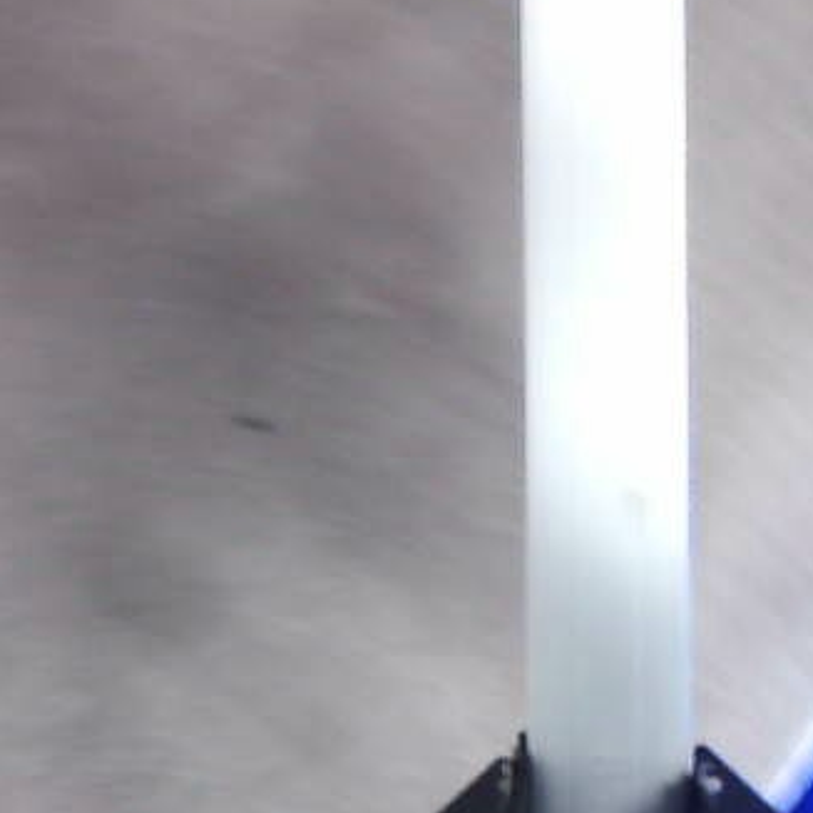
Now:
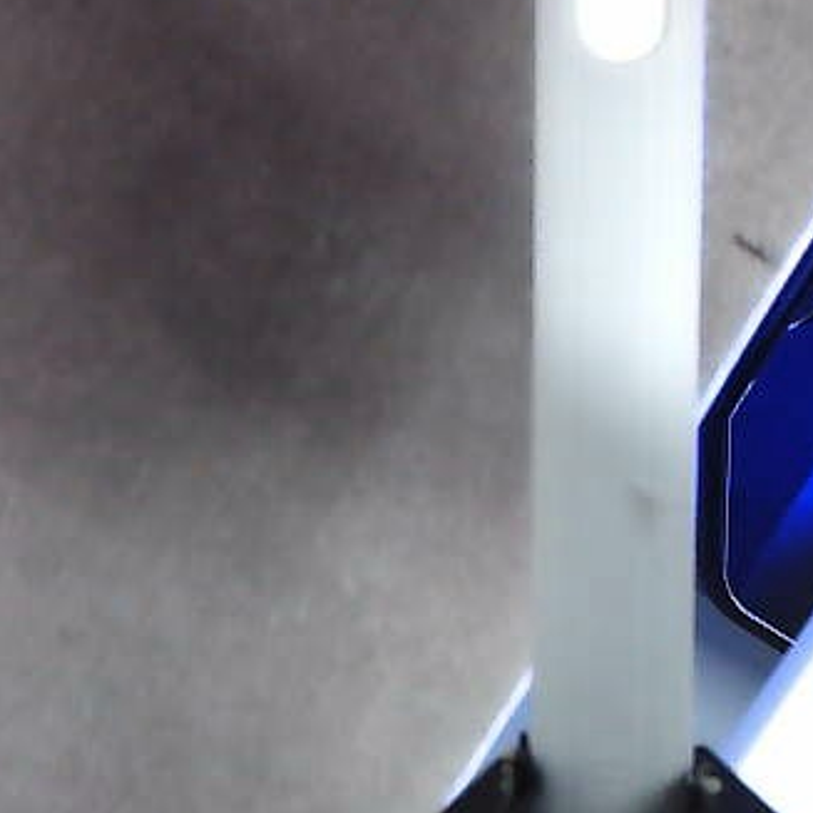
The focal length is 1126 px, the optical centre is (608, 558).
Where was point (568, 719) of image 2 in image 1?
moved
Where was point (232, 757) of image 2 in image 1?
out of view
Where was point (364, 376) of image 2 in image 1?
hidden
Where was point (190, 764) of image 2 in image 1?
out of view
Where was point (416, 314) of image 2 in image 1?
hidden
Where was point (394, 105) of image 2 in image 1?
hidden
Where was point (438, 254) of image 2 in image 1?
hidden
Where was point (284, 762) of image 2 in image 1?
out of view
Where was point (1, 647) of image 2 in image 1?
out of view
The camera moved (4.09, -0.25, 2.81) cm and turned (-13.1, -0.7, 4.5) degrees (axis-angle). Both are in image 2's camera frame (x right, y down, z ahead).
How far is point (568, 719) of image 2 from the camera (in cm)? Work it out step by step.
In image 1: it moved, so can't triangulate
Estimated depth ~ 11.7 cm
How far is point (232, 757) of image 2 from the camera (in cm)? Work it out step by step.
In image 1: out of view, so can't triangulate
Estimated depth ~ 24.6 cm
